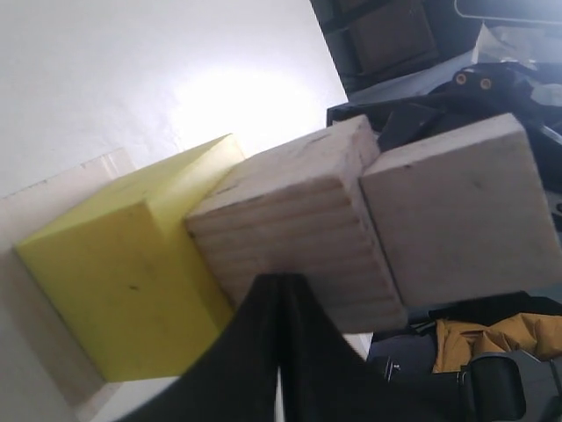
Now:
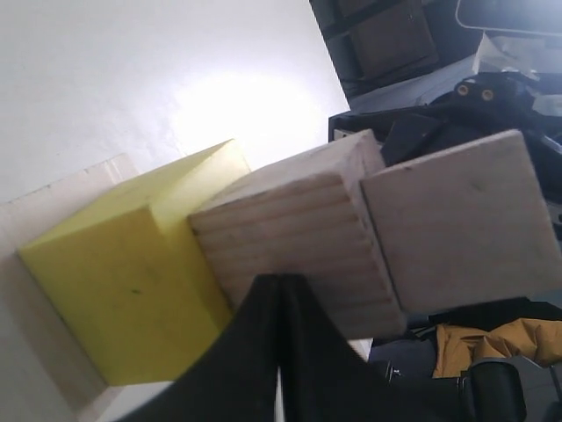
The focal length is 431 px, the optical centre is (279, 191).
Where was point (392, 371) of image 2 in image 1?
[392, 366]
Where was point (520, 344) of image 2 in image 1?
[519, 338]
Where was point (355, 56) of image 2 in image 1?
[354, 51]
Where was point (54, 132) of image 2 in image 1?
[52, 127]
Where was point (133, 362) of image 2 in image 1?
[131, 358]
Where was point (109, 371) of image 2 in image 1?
[107, 367]
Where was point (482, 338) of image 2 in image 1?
[482, 332]
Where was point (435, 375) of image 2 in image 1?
[434, 370]
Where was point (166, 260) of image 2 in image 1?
[164, 256]
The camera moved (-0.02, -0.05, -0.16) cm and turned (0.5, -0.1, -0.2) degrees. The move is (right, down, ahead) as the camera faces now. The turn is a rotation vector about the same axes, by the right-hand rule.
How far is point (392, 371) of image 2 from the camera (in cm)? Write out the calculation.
In image 1: (392, 366)
Lens distortion: small
Corrected for the turn = (392, 366) rotated by (-0.5, 0.1, 0.2) degrees = (393, 371)
Shift in x = 393 - 392 = 1 px, too small to triangulate
Depth by eye ≈ 57.4 cm
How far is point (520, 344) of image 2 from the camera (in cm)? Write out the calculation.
In image 1: (519, 338)
Lens distortion: small
Corrected for the turn = (519, 338) rotated by (-0.5, 0.1, 0.2) degrees = (520, 343)
Shift in y = 343 - 344 = -1 px, too small to triangulate
Depth by eye ≈ 134.1 cm
